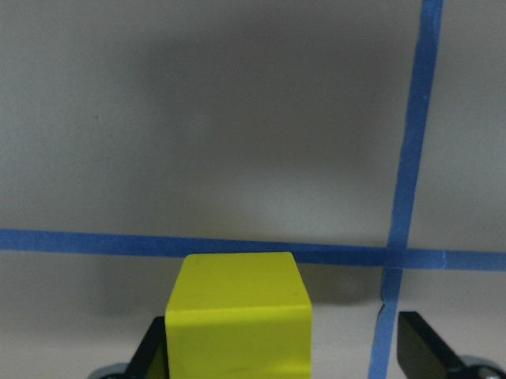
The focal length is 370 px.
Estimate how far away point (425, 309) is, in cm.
18.8
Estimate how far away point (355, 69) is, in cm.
16.3
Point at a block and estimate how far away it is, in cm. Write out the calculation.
Pixel: (239, 313)
Edges: (165, 315), (311, 315)
Size in pixels = 311 - 165 = 146 px
True size ≈ 4.9 cm
Distance from the camera = focal length · true size / size in pixels = 370 · 4.9 / 146 = 12.4 cm
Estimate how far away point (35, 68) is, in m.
0.154
